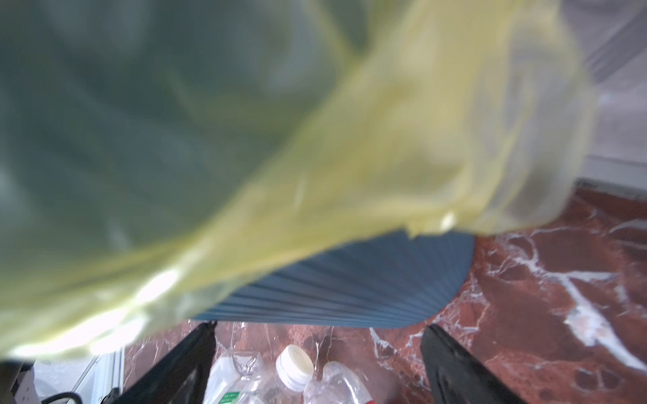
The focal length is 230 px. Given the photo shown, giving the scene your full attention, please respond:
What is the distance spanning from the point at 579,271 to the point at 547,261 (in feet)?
0.060

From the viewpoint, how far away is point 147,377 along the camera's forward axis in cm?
6.6

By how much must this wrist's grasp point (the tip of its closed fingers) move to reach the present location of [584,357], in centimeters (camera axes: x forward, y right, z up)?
(6.6, 19.2, -5.1)

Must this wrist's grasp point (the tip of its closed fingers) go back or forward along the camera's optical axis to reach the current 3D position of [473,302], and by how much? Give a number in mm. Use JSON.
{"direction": "forward", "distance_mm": 115}

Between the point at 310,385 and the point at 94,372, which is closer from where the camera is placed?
the point at 310,385

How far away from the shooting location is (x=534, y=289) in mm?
190

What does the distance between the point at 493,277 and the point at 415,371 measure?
10.9 cm

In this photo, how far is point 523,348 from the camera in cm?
17.9

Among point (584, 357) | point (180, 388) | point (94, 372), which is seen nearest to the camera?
point (180, 388)

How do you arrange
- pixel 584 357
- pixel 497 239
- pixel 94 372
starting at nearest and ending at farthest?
1. pixel 584 357
2. pixel 497 239
3. pixel 94 372

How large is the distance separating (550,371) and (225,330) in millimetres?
407

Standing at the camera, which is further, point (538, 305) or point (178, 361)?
point (538, 305)

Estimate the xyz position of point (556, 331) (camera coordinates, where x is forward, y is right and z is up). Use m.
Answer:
(0.173, 0.185, -0.091)

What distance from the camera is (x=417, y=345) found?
0.221 m

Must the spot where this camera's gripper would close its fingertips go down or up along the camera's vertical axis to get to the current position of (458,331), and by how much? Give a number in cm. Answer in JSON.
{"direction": "down", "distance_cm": 5.9}

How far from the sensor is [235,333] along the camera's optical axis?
0.375m

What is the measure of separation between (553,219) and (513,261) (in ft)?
0.151

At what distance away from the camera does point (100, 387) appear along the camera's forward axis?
0.555m

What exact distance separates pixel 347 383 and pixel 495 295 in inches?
5.90

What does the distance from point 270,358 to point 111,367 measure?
1.790ft

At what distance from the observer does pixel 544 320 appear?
17.9 centimetres

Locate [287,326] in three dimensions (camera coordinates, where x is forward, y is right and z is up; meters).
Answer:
(0.320, -0.038, -0.161)

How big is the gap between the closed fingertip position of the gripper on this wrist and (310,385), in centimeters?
20.5

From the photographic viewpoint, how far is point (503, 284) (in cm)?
20.3

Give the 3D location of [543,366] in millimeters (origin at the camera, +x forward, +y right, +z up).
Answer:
(170, 171, -114)

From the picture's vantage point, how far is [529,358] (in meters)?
0.176

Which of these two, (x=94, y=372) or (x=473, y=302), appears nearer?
(x=473, y=302)
